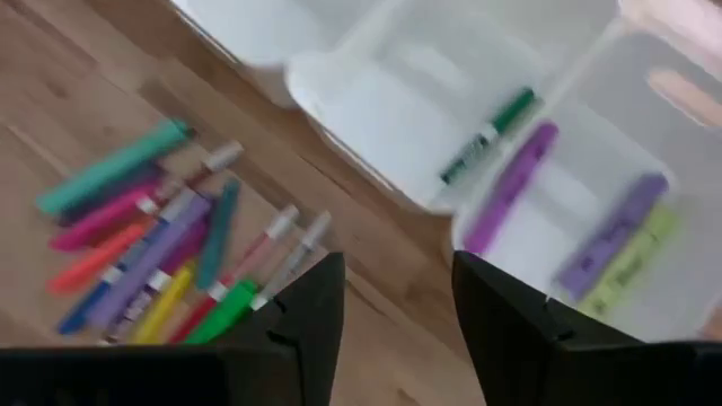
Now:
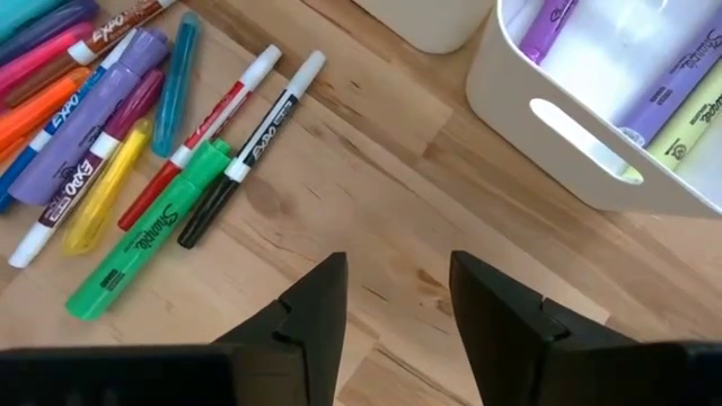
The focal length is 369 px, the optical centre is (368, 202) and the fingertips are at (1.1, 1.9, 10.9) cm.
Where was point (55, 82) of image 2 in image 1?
[127, 228]
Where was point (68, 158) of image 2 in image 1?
[131, 289]
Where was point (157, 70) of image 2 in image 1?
[204, 223]
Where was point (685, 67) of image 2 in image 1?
[604, 242]
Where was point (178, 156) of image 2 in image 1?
[215, 291]
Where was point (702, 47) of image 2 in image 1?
[616, 228]
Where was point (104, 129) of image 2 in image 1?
[160, 267]
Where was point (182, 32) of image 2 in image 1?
[225, 195]
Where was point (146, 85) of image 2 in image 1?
[195, 233]
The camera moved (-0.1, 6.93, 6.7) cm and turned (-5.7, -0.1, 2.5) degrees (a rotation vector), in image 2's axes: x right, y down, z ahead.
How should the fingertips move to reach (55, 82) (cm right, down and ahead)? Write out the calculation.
Same point in image 1: (127, 228)
Lens distortion: small
With the camera's turn undone = (127, 228) rotated by (5.7, 0.1, -2.5) degrees = (129, 202)
Parallax in y = 202 − 82 = 120 px
Pixels from centre = 202 − 202 = 0 px
Depth = (focal length × move down − pixels from centre × move ahead) / parallax = (369 × 6.93 − 0 × 6.7) / 120 = (2557.17 − 0) / 120 = 2557.17 / 120 = 21.3 cm
Right of the camera ≈ -18.4 cm
Down from the camera ≈ -7.0 cm
From the fingertips = (right, down, depth) − fingertips = (-18.4, -7.0, 21.3) − (1.1, 1.9, 10.9) = (-19.5, -8.9, 10.4) cm
Between the fingers? no
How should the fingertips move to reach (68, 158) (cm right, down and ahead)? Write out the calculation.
Same point in image 1: (131, 289)
Lens distortion: small
With the camera's turn undone = (131, 289) rotated by (5.7, 0.1, -2.5) degrees = (140, 261)
Parallax in y = 261 − 158 = 103 px
Pixels from centre = 261 − 202 = 59 px
Depth = (focal length × move down − pixels from centre × move ahead) / parallax = (369 × 6.93 − 59 × 6.7) / 103 = (2557.17 − 395.3) / 103 = 2161.87 / 103 = 21.0 cm
Right of the camera ≈ -17.4 cm
Down from the camera ≈ -2.6 cm
From the fingertips = (right, down, depth) − fingertips = (-17.4, -2.6, 21.0) − (1.1, 1.9, 10.9) = (-18.5, -4.5, 10.1) cm
Between the fingers? no
